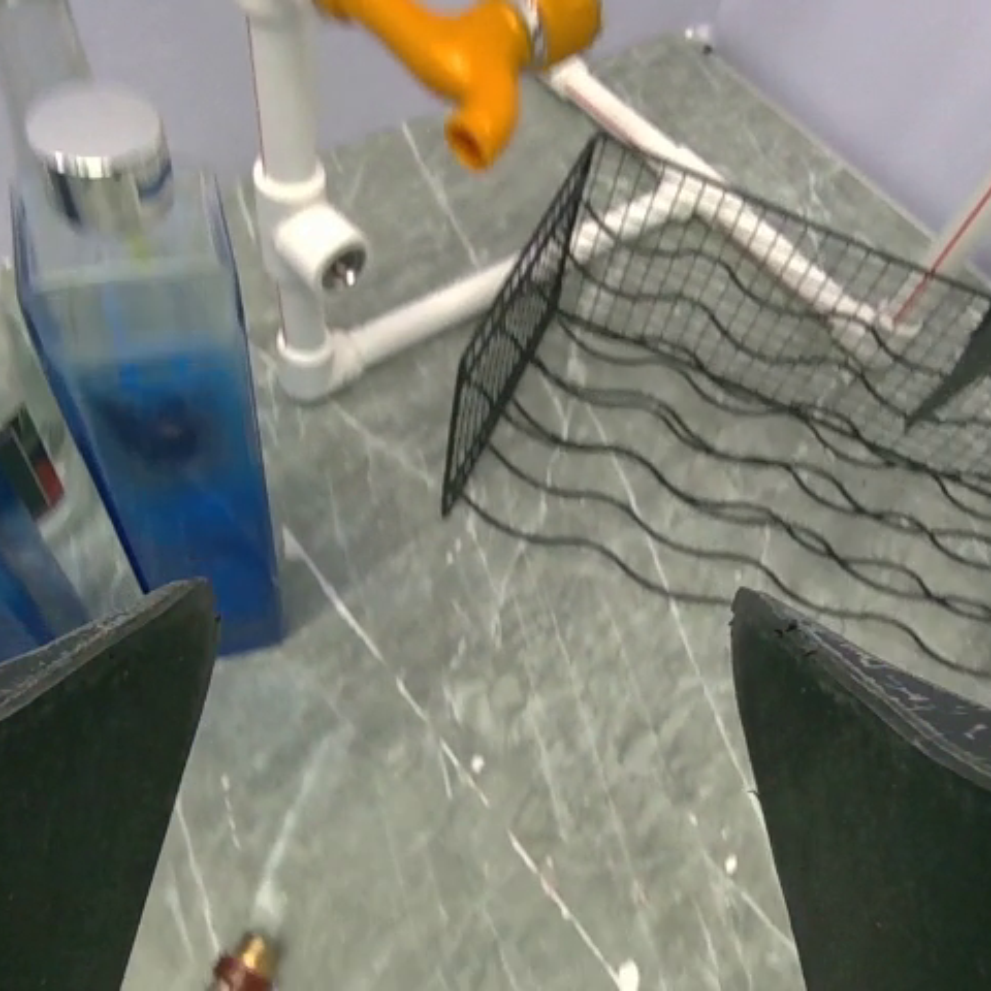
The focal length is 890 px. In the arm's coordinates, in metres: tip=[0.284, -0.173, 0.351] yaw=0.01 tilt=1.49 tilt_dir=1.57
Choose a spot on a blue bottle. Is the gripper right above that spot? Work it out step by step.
Blue bottle: at (129, 298)
Going straight down, the gripper lands at: (386, 927)
Offset right in the picture ≈ -0.095 m
Offset up in the picture ≈ 0.118 m
Picture right, in the arm's axes = (cos(yaw), sin(yaw)) = (cos(0.01), sin(0.01)) = (1.000, 0.010)
Picture up, in the arm's axes = (-sin(yaw), cos(yaw)) = (-0.010, 1.000)
Move = offset right × picture right + offset up × picture up = -0.095 × (1.000, 0.010) + 0.118 × (-0.010, 1.000) = (-0.096, 0.117) m
Target = tip + move = (0.284, -0.173) + (-0.096, 0.117) = (0.188, -0.056) m
Length of the move = √((-0.096)² + 0.117²) = 0.151 m
Lined up (within 0.02 m)? 0.151 ≥ 0.02, so no
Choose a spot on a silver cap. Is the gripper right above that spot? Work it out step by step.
Silver cap: at (93, 129)
Going straight down, the gripper lands at: (386, 927)
Offset right in the picture ≈ -0.102 m
Offset up in the picture ≈ 0.139 m
Picture right, in the arm's axes = (cos(yaw), sin(yaw)) = (cos(0.01), sin(0.01)) = (1.000, 0.010)
Picture up, in the arm's axes = (-sin(yaw), cos(yaw)) = (-0.010, 1.000)
Move = offset right × picture right + offset up × picture up = -0.102 × (1.000, 0.010) + 0.139 × (-0.010, 1.000) = (-0.103, 0.138) m
Target = tip + move = (0.284, -0.173) + (-0.103, 0.138) = (0.181, -0.035) m
Length of the move = √((-0.103)² + 0.138²) = 0.172 m
Lined up (within 0.02 m)? 0.172 ≥ 0.02, so no
